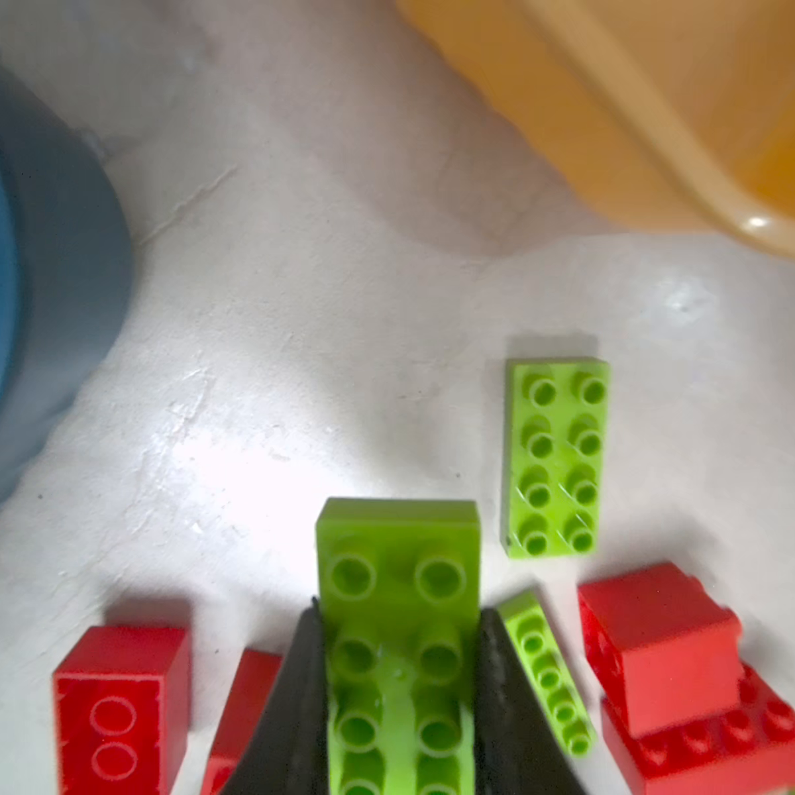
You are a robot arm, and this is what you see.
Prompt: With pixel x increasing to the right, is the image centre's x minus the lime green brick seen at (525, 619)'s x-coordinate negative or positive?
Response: negative

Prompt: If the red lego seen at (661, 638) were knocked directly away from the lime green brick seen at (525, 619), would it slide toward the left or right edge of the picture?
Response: right

